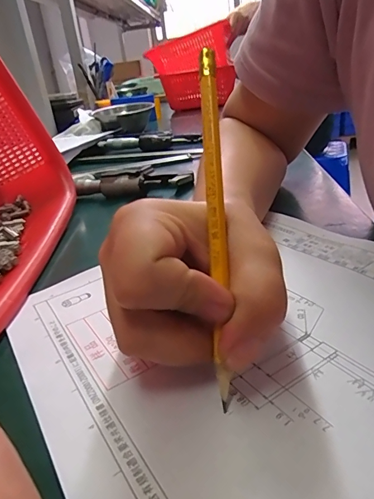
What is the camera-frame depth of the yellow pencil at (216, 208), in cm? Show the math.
Opposite edges: (207, 48), (225, 412)
Physical span across the view ≈ 15.5 cm
Span in the image = √((225 - 207)² + (412 - 48)²) = 364 px
Focal length ≈ 390 px
Depth = focal length · physical span / span in the image = 390 · 15.5 / 364 = 16.6 cm
